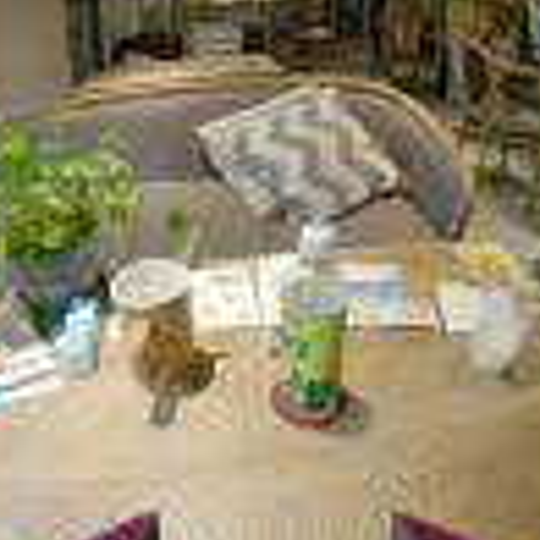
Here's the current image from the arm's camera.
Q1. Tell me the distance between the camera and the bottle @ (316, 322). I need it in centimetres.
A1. 43.7 cm

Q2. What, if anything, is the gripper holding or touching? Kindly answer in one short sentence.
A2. The gripper does not appear to be holding or touching anything.

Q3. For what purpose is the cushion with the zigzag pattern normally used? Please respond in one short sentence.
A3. It is normally used to provide comfort and support to a person who is seated.

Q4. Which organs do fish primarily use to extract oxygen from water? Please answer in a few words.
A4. Their gills

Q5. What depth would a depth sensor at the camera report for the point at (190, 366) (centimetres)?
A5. 57.8 cm

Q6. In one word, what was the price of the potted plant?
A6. Unknown

